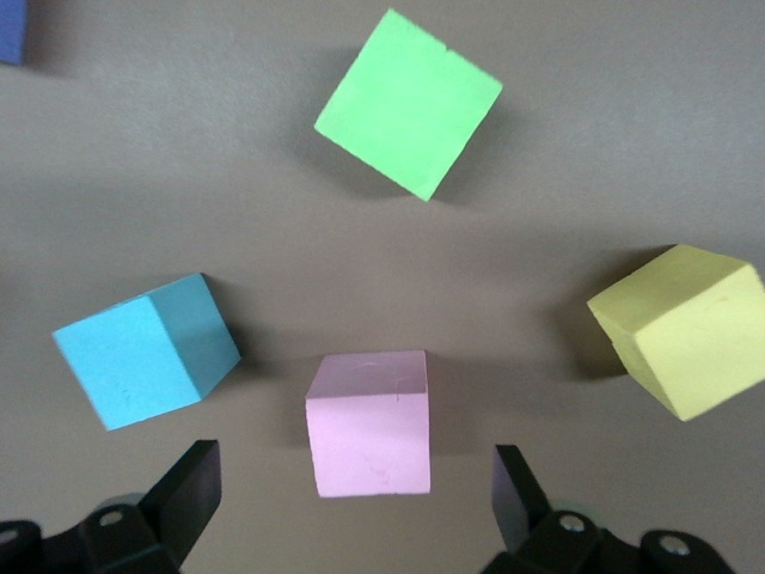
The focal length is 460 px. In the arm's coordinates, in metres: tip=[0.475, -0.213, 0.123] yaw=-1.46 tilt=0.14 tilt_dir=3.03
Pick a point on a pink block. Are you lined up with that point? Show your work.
Pink block: pixel (368, 423)
Spot straight below the gripper: (376, 344)
Offset right in the image ≈ -0.001 m
Offset up in the image ≈ -0.023 m
Image right, in the arm's axes = (cos(yaw), sin(yaw)) = (cos(-1.46), sin(-1.46)) = (0.111, -0.994)
Image up, in the arm's axes = (-sin(yaw), cos(yaw)) = (0.994, 0.111)
Move = offset right × image right + offset up × image up = -0.001 × (0.111, -0.994) + (-0.023) × (0.994, 0.111) = (-0.023, -0.002) m
Goal = tip + move = (0.475, -0.213) + (-0.023, -0.002) = (0.452, -0.215) m
Distance to move = √((-0.023)² + (-0.002)²) = 0.023 m
Lined up (within 0.02 m)? 0.023 ≥ 0.02, so no
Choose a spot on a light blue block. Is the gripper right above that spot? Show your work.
Light blue block: pixel (146, 348)
Spot straight below the gripper: (376, 344)
Offset right in the image ≈ -0.114 m
Offset up in the image ≈ 0.019 m
Image right, in the arm's axes = (cos(yaw), sin(yaw)) = (cos(-1.46), sin(-1.46)) = (0.111, -0.994)
Image up, in the arm's axes = (-sin(yaw), cos(yaw)) = (0.994, 0.111)
Move = offset right × image right + offset up × image up = -0.114 × (0.111, -0.994) + 0.019 × (0.994, 0.111) = (0.006, 0.115) m
Goal = tip + move = (0.475, -0.213) + (0.006, 0.115) = (0.481, -0.098) m
Distance to move = √(0.006² + 0.115²) = 0.115 m
Lined up (within 0.02 m)? 0.115 ≥ 0.02, so no
